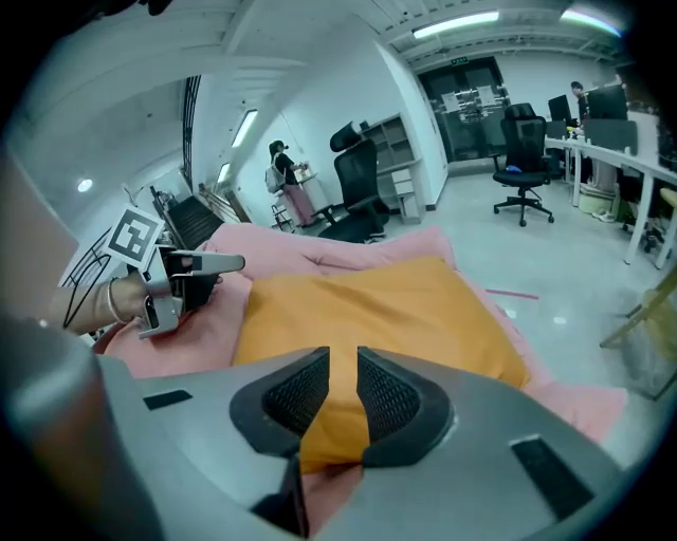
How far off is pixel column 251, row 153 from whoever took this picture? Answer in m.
The depth is 3.19 m.
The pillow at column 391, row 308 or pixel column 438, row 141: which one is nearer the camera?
Pretty sure it's the pillow at column 391, row 308.
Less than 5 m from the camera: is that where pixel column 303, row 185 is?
yes
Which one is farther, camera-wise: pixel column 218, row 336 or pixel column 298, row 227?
That would be pixel column 298, row 227.
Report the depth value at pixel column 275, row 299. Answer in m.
The camera is 0.28 m from pixel column 275, row 299.
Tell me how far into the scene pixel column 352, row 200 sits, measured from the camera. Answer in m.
The camera is 1.34 m from pixel column 352, row 200.
